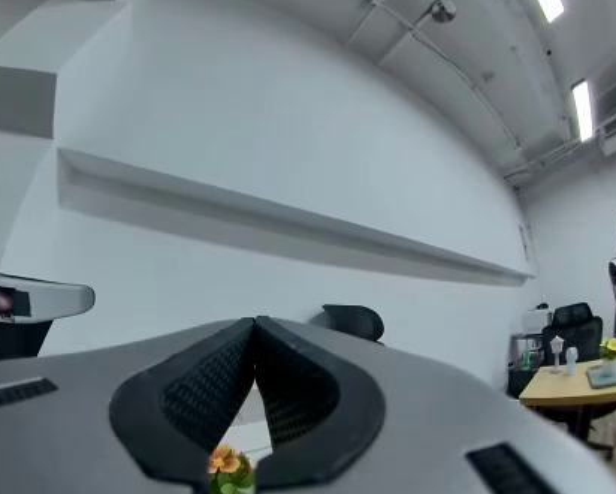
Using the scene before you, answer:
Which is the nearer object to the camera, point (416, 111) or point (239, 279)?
point (239, 279)

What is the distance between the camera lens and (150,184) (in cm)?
63.3

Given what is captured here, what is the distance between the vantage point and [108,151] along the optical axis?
477 mm

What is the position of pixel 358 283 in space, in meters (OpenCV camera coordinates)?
(0.243, 0.178, 1.124)

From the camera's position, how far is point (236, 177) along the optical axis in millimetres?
707

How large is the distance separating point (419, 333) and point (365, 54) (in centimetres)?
211.8

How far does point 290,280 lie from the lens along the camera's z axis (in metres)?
0.926

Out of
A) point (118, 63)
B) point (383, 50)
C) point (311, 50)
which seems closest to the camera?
point (118, 63)

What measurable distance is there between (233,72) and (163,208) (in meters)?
0.698

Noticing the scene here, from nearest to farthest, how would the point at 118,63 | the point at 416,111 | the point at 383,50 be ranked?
1. the point at 118,63
2. the point at 383,50
3. the point at 416,111

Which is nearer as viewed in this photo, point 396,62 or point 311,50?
point 311,50

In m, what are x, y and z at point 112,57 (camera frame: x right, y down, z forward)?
(-0.746, -0.739, 0.481)

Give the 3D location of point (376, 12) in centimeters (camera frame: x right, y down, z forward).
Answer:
(61.9, -166.7, 115.6)

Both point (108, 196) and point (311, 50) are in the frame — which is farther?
point (311, 50)

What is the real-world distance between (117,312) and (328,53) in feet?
6.203

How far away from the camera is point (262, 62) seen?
0.900m

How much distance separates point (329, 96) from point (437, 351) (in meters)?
1.704

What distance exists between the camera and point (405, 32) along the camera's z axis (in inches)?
50.66

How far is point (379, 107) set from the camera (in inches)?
54.02

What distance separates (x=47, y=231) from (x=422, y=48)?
267.4 centimetres

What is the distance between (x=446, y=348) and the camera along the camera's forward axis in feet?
4.897

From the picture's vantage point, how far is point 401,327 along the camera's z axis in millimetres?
1252

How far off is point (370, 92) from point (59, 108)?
172.5cm
